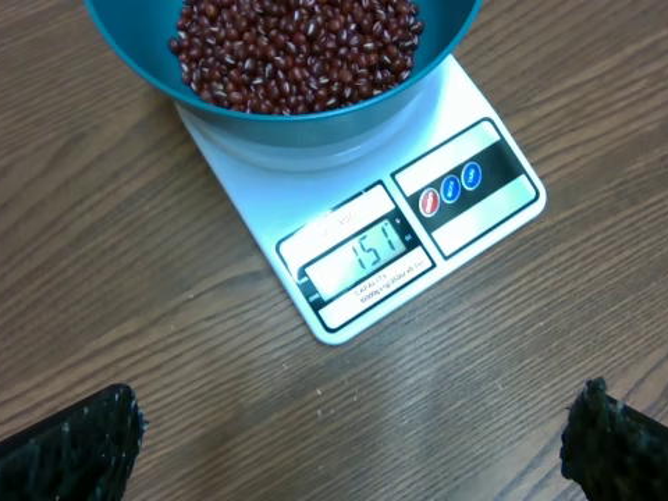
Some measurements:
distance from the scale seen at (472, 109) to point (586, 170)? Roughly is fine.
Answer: 83 mm.
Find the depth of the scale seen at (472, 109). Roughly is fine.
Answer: 252 mm.
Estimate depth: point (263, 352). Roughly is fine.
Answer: 247 mm.
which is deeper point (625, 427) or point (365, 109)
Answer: Point (365, 109).
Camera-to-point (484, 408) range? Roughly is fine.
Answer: 237 mm.
